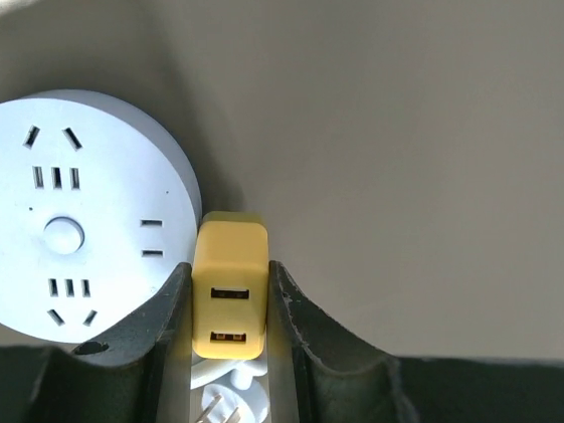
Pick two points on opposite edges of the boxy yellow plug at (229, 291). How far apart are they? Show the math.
Physical size ≈ 5.3 cm
Edges: (226, 358), (233, 213)
Size in the image = √((233 - 226)² + (358 - 213)²) = 145 px
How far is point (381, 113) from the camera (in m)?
0.18
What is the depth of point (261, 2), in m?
0.15
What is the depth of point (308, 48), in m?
0.16
